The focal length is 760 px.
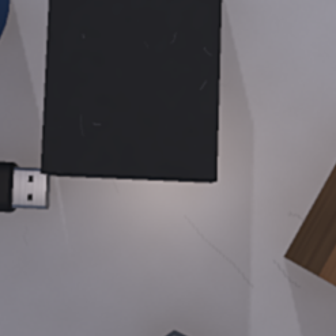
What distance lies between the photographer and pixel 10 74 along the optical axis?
0.685 feet

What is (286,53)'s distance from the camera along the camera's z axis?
8.22 inches

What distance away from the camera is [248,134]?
20.8 cm

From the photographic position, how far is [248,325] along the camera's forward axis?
206 millimetres
